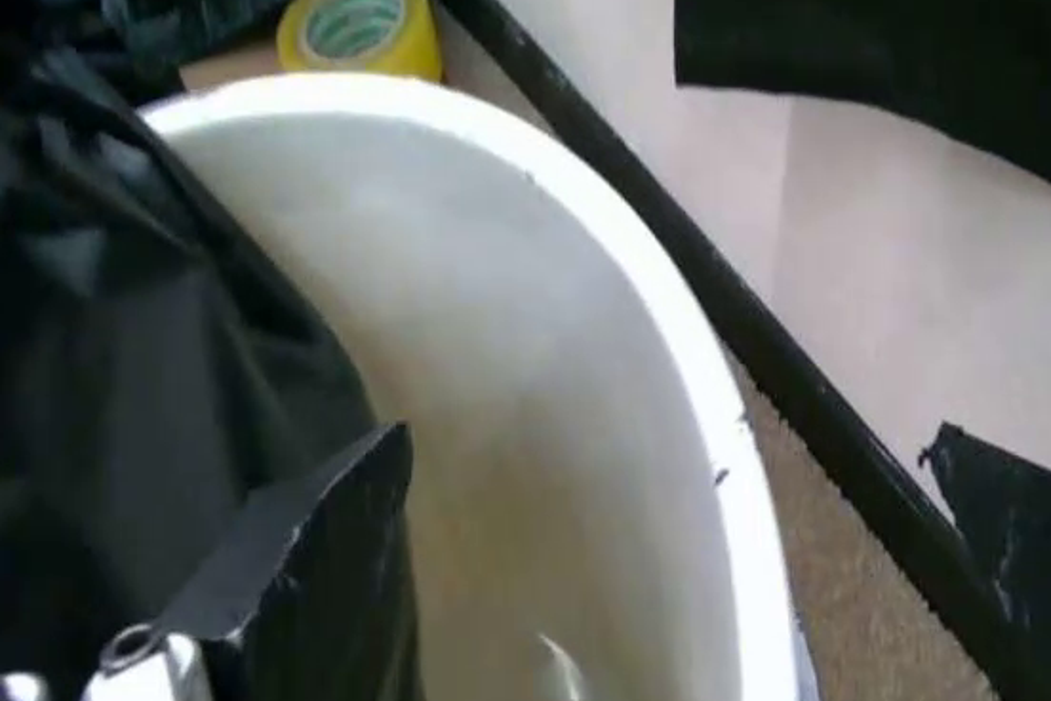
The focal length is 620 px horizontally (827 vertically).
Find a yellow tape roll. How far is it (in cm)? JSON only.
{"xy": [356, 20], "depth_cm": 49.4}
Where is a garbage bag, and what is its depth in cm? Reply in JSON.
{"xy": [183, 400], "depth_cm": 15.3}
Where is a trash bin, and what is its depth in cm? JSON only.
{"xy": [560, 343], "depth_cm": 17.1}
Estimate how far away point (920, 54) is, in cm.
19.5
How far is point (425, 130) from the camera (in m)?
0.156
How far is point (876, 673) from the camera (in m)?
0.360
